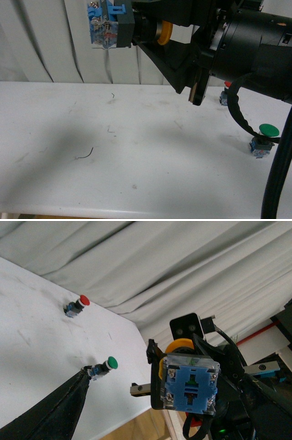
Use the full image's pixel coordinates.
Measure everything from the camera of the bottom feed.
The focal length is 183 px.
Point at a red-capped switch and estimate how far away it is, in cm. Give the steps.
Pixel: (76, 306)
Endpoints: (66, 315), (86, 297)
Size in the image = sqrt((86 - 66)^2 + (315 - 297)^2) = 27 px
Actual size ≈ 8.3 cm
Distance from the camera = focal length * actual size / size in the image = 183 * 8.3 / 27 = 56.3 cm
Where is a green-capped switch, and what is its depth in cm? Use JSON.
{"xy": [102, 368], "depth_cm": 49.3}
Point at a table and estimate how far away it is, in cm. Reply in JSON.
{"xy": [32, 348], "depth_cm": 38.7}
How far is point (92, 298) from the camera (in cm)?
73.5
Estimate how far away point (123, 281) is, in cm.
70.5
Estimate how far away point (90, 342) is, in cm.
59.2
